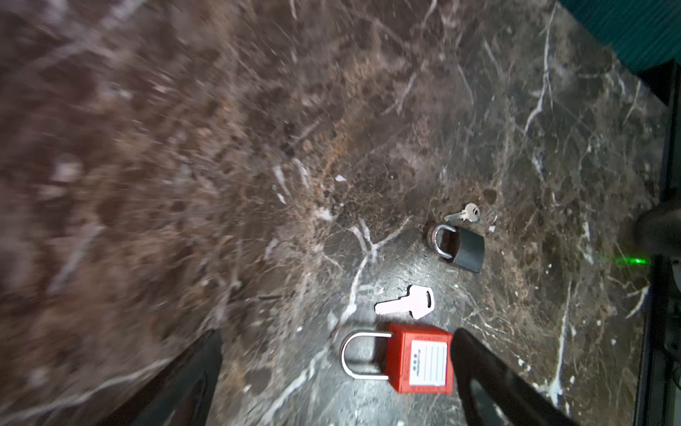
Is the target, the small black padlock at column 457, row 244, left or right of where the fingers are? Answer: right
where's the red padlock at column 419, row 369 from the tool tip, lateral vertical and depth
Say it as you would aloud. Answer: six centimetres right, nine centimetres down and four centimetres forward
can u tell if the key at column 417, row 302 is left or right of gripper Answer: right
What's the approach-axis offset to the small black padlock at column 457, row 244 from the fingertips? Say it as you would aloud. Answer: eleven centimetres
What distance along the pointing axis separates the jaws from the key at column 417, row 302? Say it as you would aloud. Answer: eight centimetres
